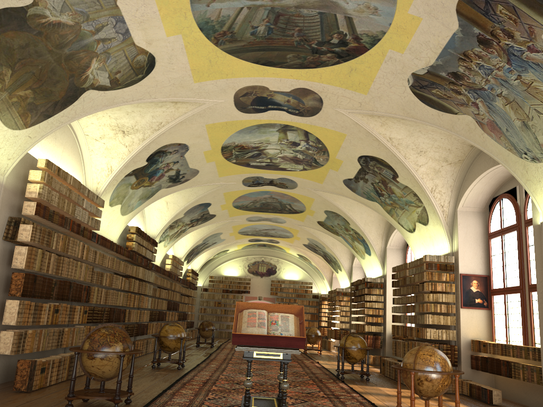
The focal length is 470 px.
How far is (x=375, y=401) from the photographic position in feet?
35.3

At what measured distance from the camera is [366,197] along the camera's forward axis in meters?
18.1

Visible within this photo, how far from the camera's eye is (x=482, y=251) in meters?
14.0

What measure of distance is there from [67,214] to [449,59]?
30.6 ft

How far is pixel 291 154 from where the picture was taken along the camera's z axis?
1679 cm

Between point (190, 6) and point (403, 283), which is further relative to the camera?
point (403, 283)

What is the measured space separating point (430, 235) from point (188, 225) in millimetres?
13217

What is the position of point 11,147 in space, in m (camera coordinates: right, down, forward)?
(-5.18, -1.30, 9.38)

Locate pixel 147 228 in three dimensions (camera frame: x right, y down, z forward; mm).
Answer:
(-5739, 732, 21792)

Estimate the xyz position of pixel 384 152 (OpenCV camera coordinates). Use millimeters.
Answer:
(3376, -1790, 14020)

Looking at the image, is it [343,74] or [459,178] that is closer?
[343,74]

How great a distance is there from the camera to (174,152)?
49.8 ft

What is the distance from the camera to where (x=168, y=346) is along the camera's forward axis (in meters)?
14.6

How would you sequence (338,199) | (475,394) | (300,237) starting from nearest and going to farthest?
(475,394) < (338,199) < (300,237)

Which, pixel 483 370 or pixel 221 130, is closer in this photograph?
pixel 483 370

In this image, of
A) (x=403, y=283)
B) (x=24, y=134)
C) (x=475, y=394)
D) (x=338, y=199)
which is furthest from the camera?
(x=338, y=199)

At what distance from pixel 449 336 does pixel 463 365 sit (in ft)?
2.84

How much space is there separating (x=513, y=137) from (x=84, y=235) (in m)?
10.6

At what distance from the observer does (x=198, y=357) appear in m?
19.1

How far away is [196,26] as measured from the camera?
369 inches

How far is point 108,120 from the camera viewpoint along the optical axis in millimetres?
12821

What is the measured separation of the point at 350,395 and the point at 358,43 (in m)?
8.02

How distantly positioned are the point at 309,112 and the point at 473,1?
240 inches
